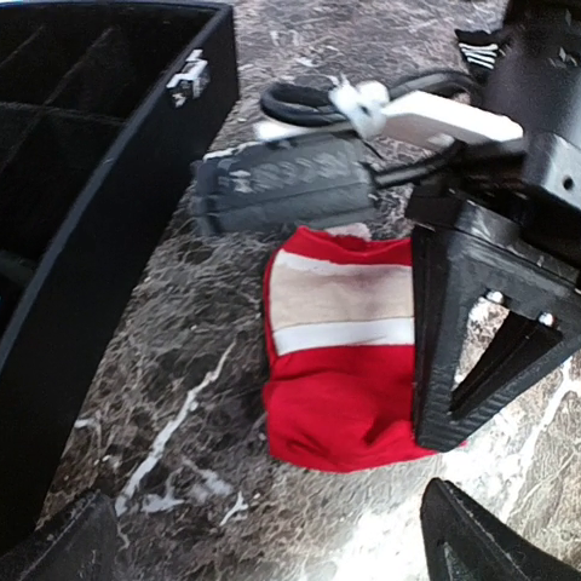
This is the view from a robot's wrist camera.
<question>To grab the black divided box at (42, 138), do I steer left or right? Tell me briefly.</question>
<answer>Left, no doubt.</answer>
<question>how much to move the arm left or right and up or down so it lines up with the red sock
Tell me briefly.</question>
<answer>Adjust 1.3 inches right and 0.4 inches up.</answer>
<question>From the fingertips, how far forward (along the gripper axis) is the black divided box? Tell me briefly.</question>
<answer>6.1 inches in the pointing direction.</answer>
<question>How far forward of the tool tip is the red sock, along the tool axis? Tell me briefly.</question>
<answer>Approx. 4.4 inches.</answer>
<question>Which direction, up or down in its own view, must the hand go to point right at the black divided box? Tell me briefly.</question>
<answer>Up, in its own frame.</answer>
